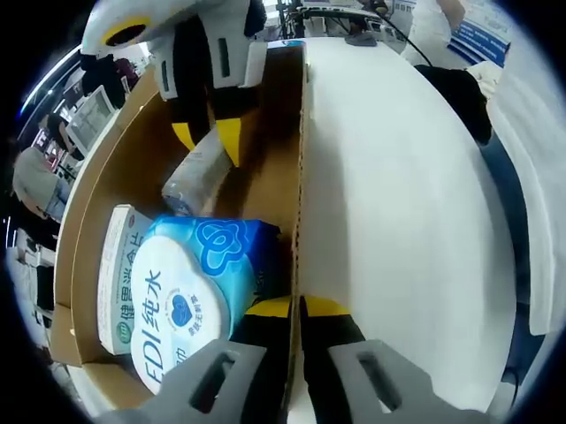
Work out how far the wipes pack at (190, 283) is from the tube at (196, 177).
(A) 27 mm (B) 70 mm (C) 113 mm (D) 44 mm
(B)
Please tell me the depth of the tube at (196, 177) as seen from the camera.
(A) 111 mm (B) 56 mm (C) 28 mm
(A)
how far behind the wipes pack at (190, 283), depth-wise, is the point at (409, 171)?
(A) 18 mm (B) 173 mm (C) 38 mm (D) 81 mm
(D)
